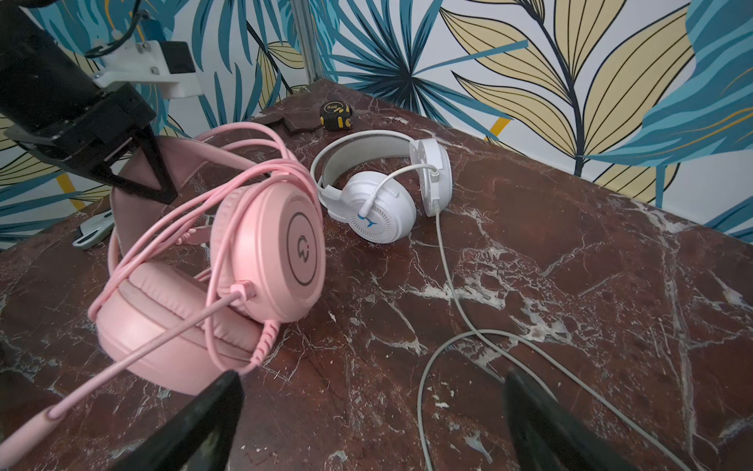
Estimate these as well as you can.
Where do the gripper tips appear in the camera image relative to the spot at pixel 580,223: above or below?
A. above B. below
B. below

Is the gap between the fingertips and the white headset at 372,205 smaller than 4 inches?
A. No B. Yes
A. No

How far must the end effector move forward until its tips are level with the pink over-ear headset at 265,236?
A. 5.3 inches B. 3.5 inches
B. 3.5 inches

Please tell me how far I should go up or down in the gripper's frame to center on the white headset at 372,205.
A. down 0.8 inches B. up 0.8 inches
A. down 0.8 inches

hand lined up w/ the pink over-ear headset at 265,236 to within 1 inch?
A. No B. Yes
A. No

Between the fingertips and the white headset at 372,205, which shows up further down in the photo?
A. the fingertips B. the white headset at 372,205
A. the fingertips

